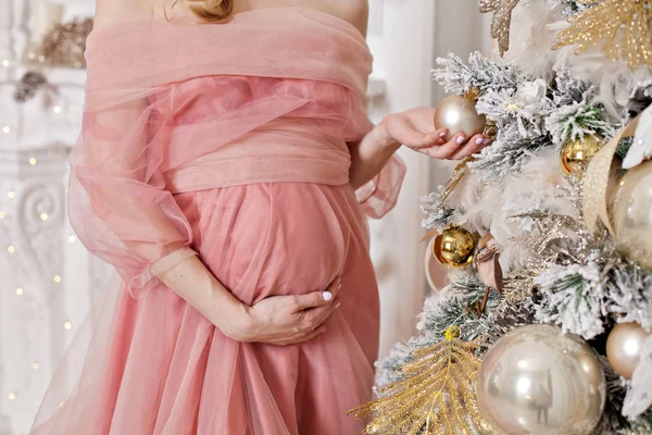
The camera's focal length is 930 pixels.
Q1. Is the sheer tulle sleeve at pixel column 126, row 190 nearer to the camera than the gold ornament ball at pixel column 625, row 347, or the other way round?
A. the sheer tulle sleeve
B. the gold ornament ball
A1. B.

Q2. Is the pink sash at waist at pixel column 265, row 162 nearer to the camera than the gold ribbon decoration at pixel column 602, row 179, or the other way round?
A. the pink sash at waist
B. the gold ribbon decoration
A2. B.

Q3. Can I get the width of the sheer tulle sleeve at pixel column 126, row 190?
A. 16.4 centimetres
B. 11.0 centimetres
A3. A.

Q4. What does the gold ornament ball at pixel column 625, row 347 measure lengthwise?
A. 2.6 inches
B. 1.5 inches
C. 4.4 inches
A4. A.

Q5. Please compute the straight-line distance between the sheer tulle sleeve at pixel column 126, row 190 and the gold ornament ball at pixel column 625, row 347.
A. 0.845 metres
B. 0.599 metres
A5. A.

